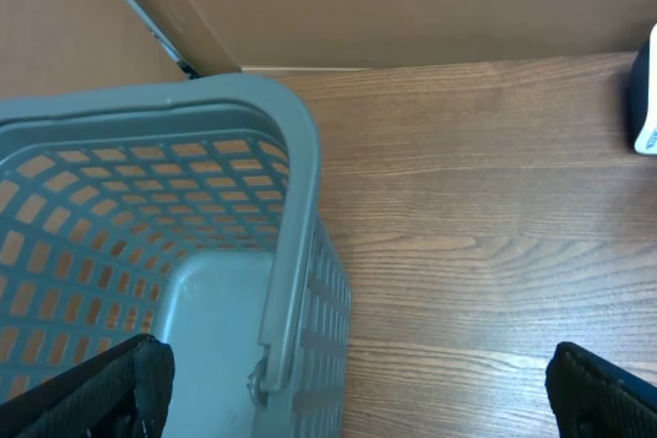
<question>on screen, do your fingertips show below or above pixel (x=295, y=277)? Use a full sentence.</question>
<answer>The fingertips appear below pixel (x=295, y=277) in the picture.</answer>
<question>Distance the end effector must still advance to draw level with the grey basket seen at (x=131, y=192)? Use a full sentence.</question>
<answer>The along-axis distance from the fingertips to the grey basket works out to 26.3 cm.</answer>
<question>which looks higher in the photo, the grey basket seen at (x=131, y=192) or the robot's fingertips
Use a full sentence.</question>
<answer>In the photo, the grey basket seen at (x=131, y=192) appears higher than the robot's fingertips.</answer>
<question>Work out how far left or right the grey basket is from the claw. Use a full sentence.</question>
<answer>Lining my fingers up with the grey basket takes a sideways move of 20.4 cm to the left.</answer>
